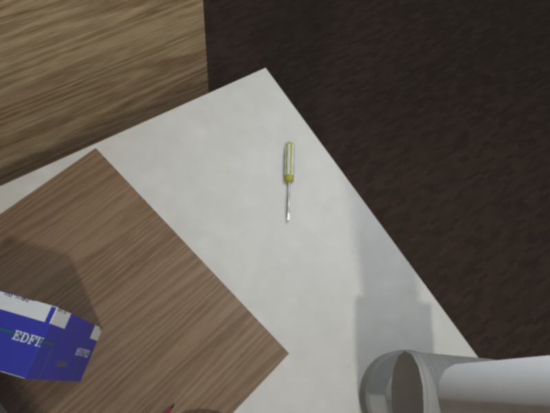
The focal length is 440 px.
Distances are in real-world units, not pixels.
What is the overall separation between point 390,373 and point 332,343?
8.4cm

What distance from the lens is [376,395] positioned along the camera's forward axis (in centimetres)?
55.5

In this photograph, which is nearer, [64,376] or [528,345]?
[64,376]

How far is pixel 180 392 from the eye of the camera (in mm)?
566

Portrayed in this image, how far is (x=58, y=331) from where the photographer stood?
0.448m

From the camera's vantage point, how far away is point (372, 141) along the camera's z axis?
5.408 feet

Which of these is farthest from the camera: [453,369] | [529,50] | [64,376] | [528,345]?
[529,50]

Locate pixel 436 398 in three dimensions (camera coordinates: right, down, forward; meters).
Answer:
(0.152, 0.180, 0.417)

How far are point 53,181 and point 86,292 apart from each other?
178 millimetres

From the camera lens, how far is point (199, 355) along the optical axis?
0.584m

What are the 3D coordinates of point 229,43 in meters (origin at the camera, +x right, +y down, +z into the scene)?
(-0.180, -0.642, 1.754)

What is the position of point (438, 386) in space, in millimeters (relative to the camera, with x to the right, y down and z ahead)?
(155, 171, 422)

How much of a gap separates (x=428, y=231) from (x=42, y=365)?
4.383 ft

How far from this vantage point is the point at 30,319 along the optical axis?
1.389 ft

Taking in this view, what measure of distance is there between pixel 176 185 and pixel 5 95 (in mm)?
427

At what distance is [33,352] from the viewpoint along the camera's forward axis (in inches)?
16.26

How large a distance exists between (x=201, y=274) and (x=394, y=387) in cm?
29.1

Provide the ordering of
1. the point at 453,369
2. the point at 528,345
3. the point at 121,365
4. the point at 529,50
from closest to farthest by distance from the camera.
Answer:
the point at 453,369 → the point at 121,365 → the point at 528,345 → the point at 529,50

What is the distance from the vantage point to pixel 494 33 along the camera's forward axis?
1.918 metres

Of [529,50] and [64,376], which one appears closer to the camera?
[64,376]

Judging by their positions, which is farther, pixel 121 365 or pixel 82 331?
pixel 121 365

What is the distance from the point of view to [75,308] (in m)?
0.591

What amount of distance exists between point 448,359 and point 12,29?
80.4 cm
